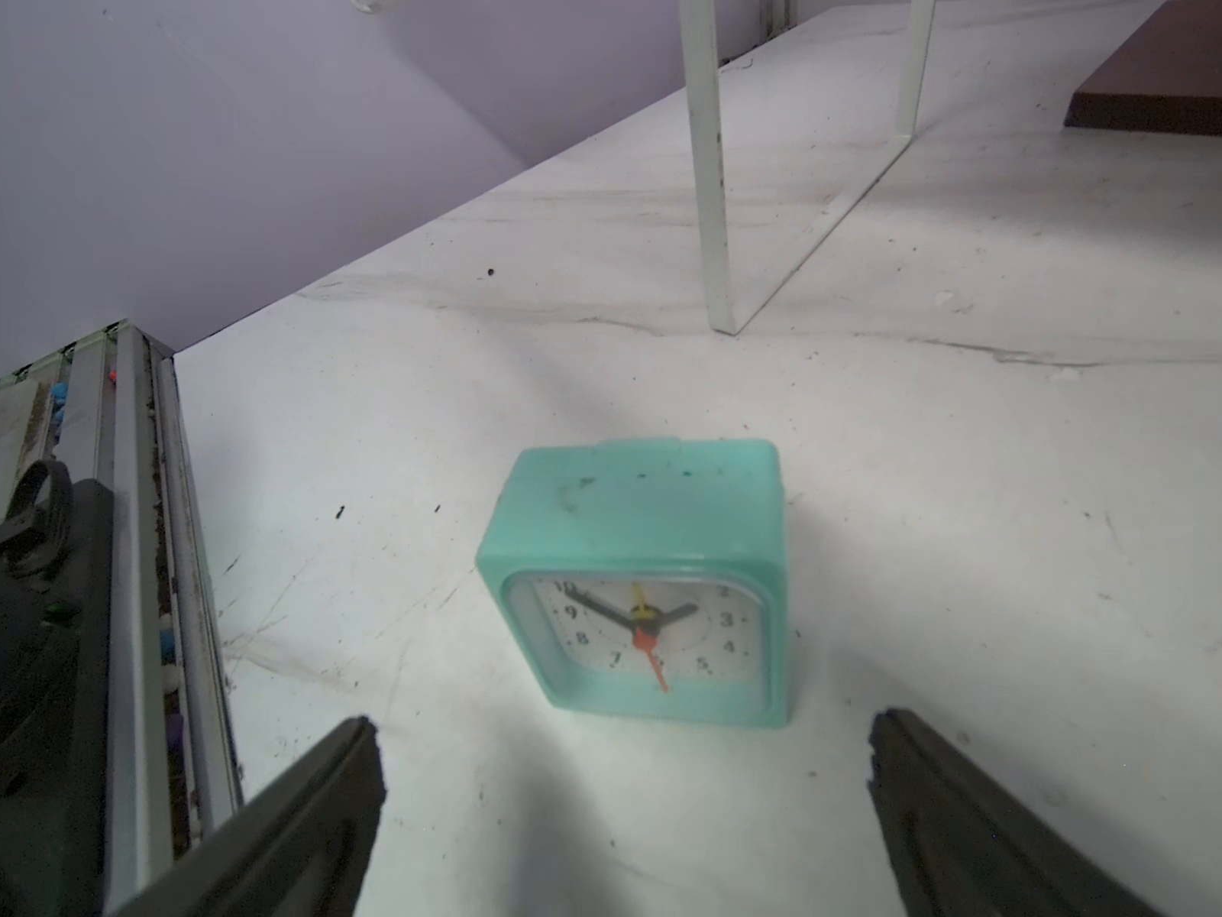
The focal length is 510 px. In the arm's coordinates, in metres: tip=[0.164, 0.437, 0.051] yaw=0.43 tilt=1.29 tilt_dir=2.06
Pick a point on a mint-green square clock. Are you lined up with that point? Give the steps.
Mint-green square clock: pixel (633, 558)
Spot straight below the gripper: (658, 802)
Gap right in the picture ≈ 0.007 m (measured in the arm's xy plane; from this camera angle, the point appears left of the landing spot)
Gap up in the picture ≈ 0.020 m
Picture right, in the arm's axes = (cos(yaw), sin(yaw)) = (cos(0.43), sin(0.43)) = (0.909, 0.417)
Picture up, in the arm's axes = (-sin(yaw), cos(yaw)) = (-0.417, 0.909)
Move = gap right × picture right + gap up × picture up = 0.007 × (0.909, 0.417) + 0.020 × (-0.417, 0.909) = (-0.002, 0.021) m
Goal = tip + move = (0.164, 0.437) + (-0.002, 0.021) = (0.162, 0.458) m
Distance to move = √((-0.002)² + 0.021²) = 0.021 m
Lined up (within 0.02 m)? 0.021 ≥ 0.02, so no
